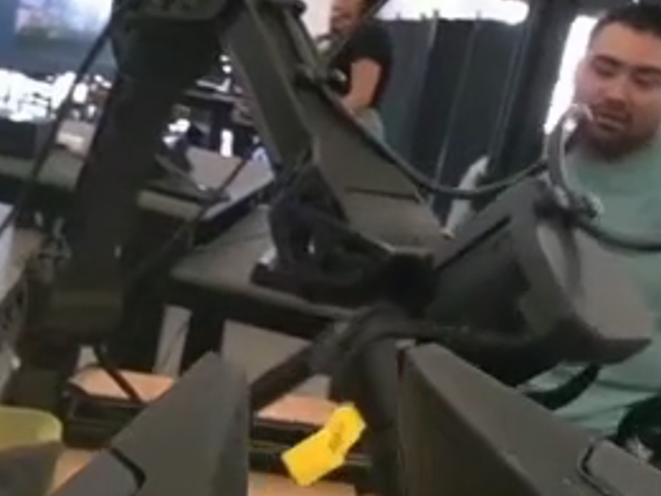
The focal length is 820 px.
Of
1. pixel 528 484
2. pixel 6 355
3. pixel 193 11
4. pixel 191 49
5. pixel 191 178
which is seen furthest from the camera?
pixel 191 178

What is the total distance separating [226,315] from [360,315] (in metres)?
0.70

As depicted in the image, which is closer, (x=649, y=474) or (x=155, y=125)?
(x=649, y=474)

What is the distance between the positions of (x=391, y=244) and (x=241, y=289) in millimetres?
693

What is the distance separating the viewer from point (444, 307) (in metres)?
0.35

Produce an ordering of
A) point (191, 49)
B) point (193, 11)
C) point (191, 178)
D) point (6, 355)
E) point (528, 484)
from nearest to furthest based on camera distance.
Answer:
point (528, 484), point (193, 11), point (191, 49), point (6, 355), point (191, 178)

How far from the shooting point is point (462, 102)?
5.00m

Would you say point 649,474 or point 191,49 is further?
point 191,49

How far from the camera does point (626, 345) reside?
31.5 centimetres

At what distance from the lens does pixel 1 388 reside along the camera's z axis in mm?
684

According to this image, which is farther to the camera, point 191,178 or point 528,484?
point 191,178

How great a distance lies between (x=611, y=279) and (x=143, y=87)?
35.1 cm

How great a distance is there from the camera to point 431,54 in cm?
514.5

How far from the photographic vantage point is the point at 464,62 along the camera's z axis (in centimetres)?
499.6

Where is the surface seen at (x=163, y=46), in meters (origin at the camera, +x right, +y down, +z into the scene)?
(-0.113, -0.135, 0.537)

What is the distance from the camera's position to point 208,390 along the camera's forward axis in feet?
0.29

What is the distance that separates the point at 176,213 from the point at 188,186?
0.13 metres

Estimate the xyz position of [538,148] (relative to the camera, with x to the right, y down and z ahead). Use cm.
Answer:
(17.0, -8.4, 70.2)

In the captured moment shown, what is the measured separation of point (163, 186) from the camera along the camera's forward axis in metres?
1.11

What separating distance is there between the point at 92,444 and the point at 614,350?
1.654 ft

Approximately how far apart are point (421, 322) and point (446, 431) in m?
0.27

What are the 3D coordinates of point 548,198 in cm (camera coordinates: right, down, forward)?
(8.5, -2.0, 33.7)

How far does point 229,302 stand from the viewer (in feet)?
3.44
